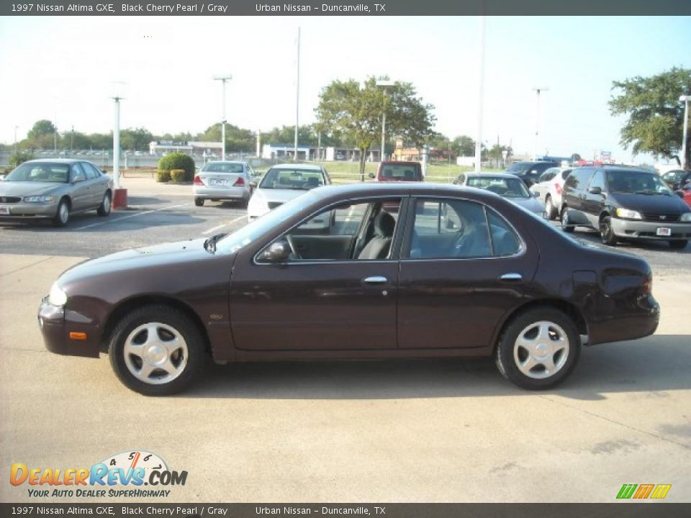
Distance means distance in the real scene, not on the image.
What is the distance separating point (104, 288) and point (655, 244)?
13.3 metres

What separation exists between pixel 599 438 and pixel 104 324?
3428mm

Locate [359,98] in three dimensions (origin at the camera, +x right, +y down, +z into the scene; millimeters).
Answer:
(784, -8983, 38312)

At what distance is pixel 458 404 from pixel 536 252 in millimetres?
1289

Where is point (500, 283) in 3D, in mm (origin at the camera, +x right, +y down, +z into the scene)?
(1142, 178, 5051)

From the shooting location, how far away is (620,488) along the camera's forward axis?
3.77 meters

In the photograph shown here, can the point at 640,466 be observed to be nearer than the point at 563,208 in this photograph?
Yes

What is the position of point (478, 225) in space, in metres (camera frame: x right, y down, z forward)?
(1.02, -0.26, 5.26)

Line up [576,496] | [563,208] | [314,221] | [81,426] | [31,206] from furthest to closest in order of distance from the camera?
[563,208] > [31,206] > [314,221] > [81,426] > [576,496]

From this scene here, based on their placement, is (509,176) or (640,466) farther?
(509,176)

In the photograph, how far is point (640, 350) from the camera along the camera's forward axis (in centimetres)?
638

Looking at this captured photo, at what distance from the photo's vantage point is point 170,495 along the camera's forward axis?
3.57 m

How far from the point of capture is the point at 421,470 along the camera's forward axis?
12.7 ft

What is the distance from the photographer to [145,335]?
15.9ft

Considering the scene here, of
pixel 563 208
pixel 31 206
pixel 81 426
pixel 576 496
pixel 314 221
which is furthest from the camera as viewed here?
pixel 563 208

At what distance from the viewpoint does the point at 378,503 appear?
3.53 m

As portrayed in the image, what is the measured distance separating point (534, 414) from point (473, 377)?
0.82m

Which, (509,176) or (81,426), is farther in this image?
(509,176)

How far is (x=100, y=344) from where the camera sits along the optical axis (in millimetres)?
4887

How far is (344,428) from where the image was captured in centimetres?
445

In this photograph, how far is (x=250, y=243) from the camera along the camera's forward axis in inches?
197

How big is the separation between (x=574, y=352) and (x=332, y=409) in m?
1.89

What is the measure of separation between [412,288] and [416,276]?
0.10 meters
